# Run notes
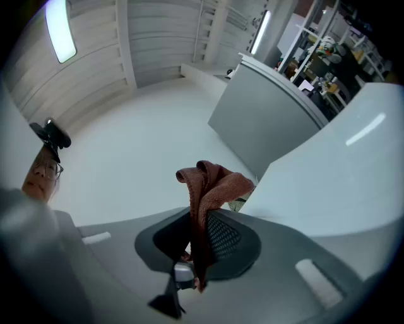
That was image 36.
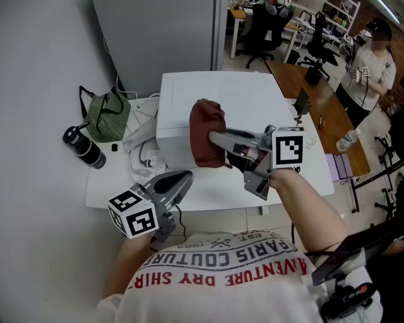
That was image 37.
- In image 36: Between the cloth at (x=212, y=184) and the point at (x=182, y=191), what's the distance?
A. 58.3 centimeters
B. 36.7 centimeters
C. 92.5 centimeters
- A
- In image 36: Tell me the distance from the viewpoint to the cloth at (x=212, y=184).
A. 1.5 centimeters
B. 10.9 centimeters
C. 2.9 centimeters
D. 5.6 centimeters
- B
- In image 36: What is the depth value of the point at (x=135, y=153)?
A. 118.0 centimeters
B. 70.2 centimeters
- B
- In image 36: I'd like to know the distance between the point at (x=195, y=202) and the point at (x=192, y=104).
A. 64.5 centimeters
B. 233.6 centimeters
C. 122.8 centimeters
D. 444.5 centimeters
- C
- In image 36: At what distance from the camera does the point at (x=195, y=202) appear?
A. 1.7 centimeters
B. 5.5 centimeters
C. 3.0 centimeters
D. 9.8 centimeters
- D
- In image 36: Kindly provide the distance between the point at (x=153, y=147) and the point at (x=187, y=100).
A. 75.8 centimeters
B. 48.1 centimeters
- A
